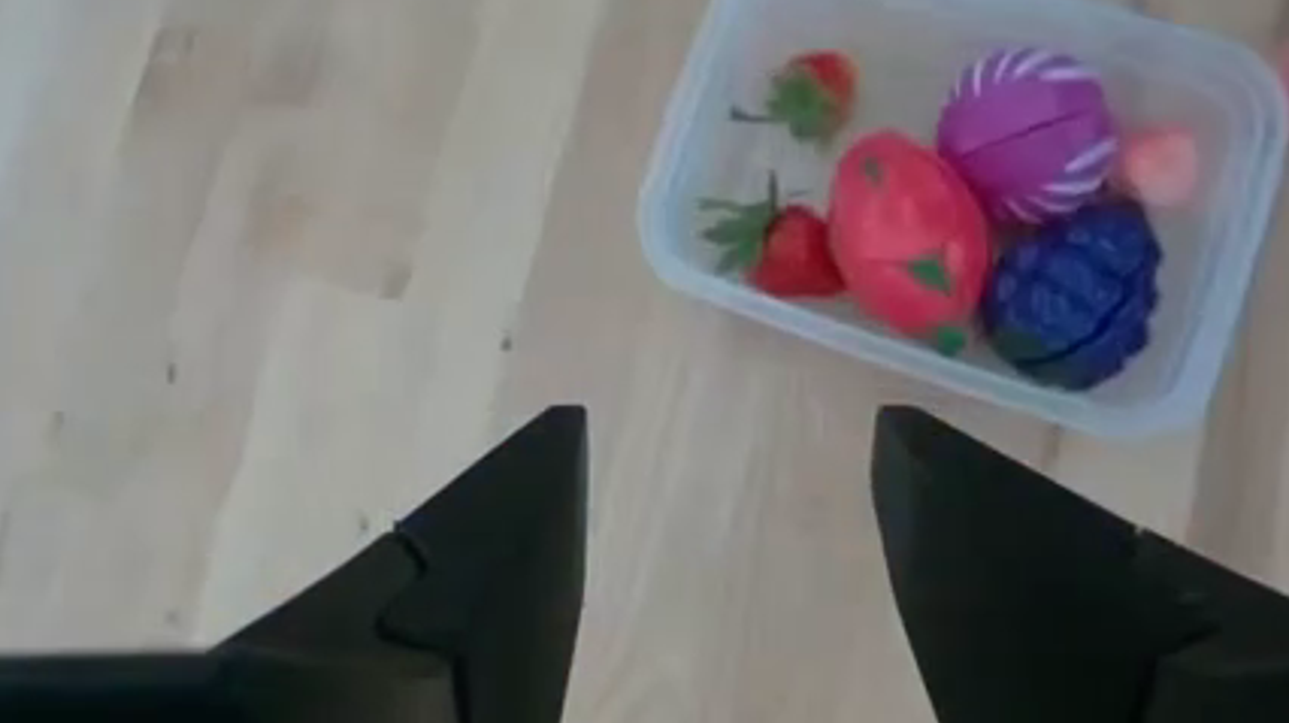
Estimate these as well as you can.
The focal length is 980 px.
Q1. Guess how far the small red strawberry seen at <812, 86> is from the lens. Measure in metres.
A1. 0.338

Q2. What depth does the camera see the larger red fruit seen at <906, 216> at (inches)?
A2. 11.5

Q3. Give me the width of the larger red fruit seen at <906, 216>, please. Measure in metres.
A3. 0.052

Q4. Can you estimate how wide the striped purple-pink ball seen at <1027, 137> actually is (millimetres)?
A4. 47

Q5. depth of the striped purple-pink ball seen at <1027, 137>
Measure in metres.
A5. 0.293

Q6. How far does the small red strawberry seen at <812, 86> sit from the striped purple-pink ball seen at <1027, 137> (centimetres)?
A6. 7.7

